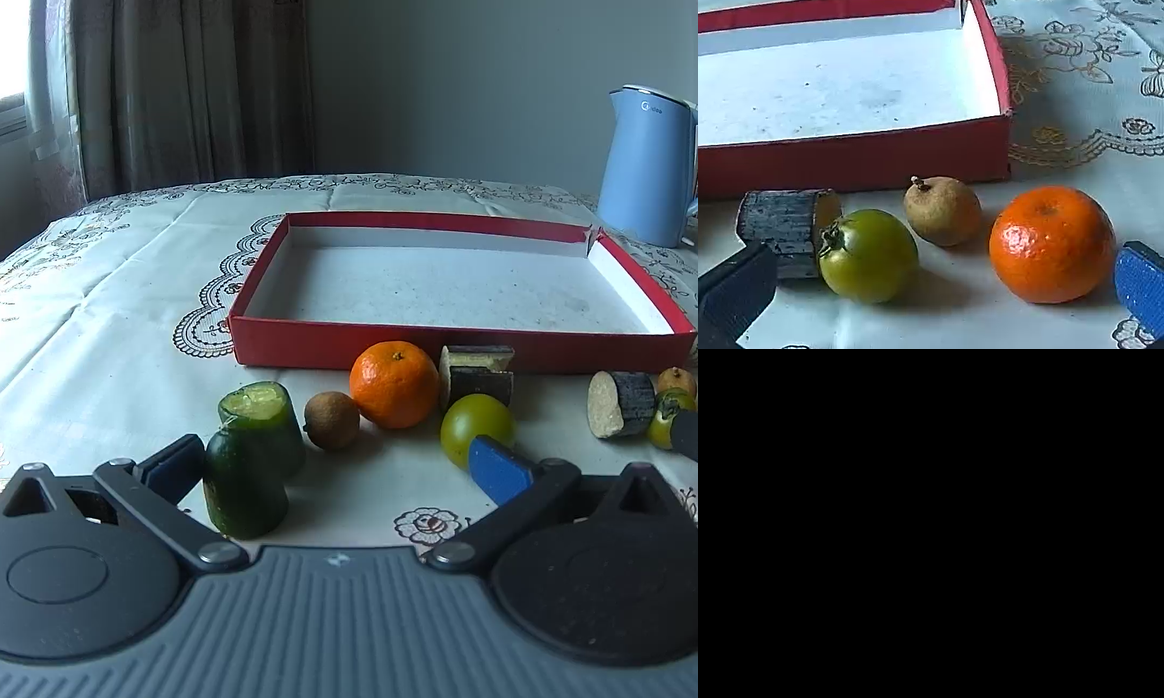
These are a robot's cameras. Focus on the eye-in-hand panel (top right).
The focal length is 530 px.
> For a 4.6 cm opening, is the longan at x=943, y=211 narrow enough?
yes
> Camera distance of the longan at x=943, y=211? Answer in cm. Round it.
I'd estimate 20 cm.
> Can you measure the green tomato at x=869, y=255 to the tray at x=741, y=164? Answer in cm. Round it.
Around 8 cm.
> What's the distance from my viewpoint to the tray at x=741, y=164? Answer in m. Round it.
Depth: 0.22 m.
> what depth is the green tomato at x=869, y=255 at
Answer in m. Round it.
Close to 0.17 m.
